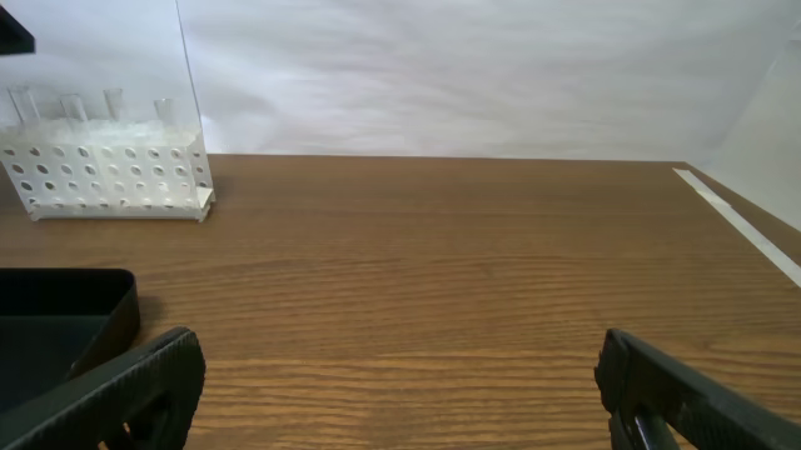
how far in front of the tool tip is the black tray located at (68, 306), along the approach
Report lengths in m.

0.142 m in the pointing direction.

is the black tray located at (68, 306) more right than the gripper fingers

No.

